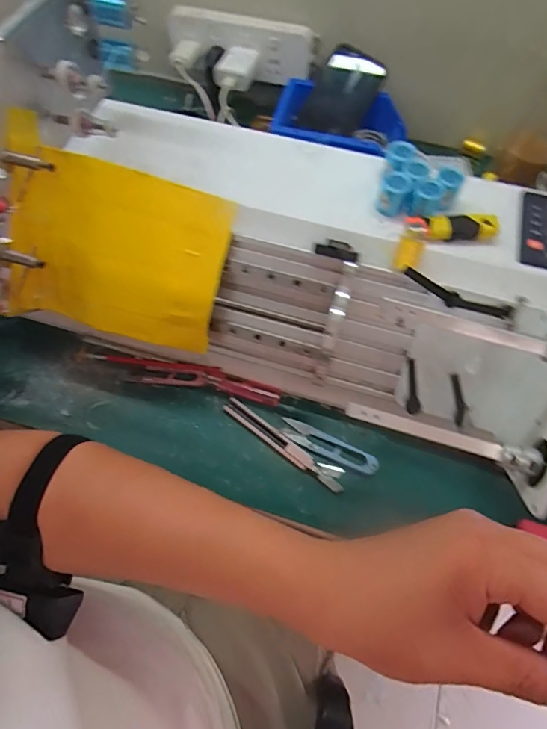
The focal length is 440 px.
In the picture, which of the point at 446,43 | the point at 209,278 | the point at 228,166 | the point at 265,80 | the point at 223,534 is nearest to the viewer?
the point at 223,534

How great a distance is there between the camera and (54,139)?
39.3 cm

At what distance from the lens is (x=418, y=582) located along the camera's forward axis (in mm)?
216

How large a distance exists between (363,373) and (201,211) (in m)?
0.212

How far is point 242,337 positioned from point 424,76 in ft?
1.544

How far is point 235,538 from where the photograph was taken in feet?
0.858

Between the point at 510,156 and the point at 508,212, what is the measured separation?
25.6 centimetres

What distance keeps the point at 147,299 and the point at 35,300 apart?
0.120 m

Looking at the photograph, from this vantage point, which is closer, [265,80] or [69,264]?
[69,264]

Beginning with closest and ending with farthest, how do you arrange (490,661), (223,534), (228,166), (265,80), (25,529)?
(490,661) → (223,534) → (25,529) → (228,166) → (265,80)

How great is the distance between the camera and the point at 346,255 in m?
0.388

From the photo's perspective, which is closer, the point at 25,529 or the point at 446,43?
the point at 25,529

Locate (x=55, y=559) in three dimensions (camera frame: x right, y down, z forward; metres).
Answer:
(-0.145, 0.130, 0.298)

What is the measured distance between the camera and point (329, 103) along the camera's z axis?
607 mm

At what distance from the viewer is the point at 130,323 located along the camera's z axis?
1.348 ft

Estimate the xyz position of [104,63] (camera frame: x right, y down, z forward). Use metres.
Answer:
(-0.157, -0.280, 0.409)

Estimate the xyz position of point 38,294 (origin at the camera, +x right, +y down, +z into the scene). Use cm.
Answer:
(-22.4, -6.7, 42.4)

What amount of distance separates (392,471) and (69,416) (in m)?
0.328

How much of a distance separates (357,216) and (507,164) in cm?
28.2

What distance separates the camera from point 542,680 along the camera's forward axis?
0.211 m

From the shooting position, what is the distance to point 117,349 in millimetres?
483

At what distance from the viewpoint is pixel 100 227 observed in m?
0.401

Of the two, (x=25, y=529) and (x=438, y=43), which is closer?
(x=25, y=529)
